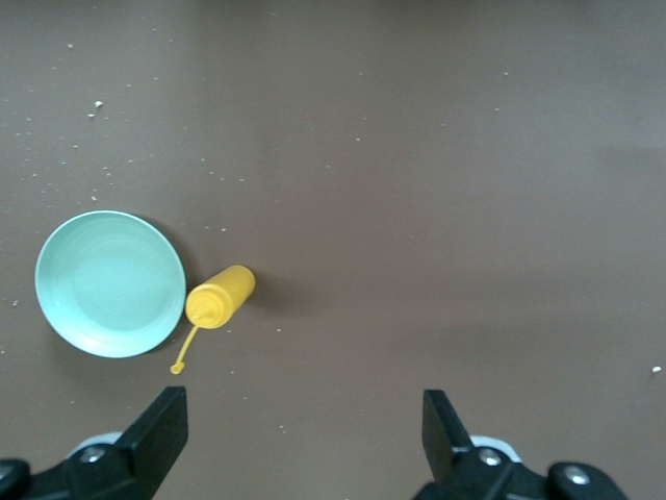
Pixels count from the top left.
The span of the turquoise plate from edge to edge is 19.4 cm.
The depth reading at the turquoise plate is 54.9 cm.
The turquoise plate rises 2.3 cm from the table.
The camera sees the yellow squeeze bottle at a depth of 41.1 cm.
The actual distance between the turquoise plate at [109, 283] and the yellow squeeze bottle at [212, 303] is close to 23.0 cm.
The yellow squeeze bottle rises 14.3 cm from the table.
